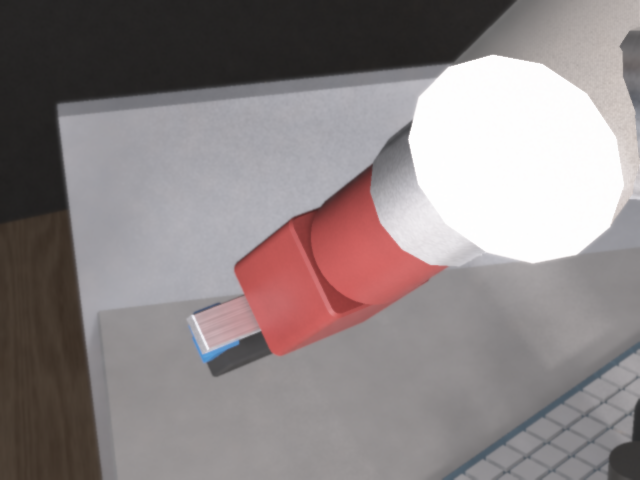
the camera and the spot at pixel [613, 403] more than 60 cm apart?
Yes.
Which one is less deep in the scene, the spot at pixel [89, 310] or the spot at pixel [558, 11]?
The spot at pixel [558, 11].
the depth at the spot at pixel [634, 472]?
78 cm.
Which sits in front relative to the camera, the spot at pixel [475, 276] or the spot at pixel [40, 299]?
The spot at pixel [475, 276].
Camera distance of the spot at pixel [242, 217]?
120 cm.
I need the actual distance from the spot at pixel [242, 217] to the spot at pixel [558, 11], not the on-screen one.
74 cm.
